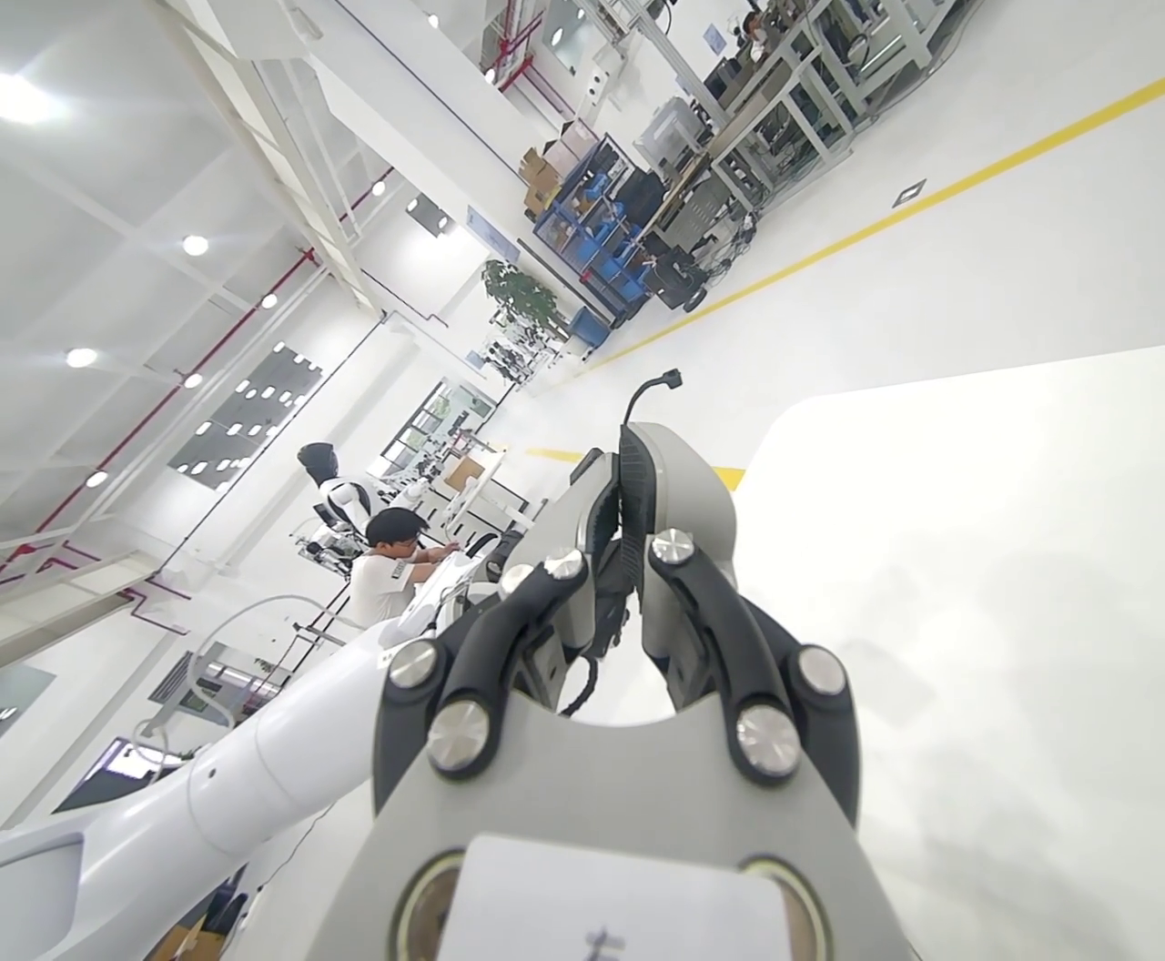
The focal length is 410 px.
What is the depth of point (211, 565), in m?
5.37
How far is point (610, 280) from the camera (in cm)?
492.3
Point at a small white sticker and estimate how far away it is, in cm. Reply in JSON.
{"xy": [528, 899], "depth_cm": 4.4}
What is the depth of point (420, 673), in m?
0.07
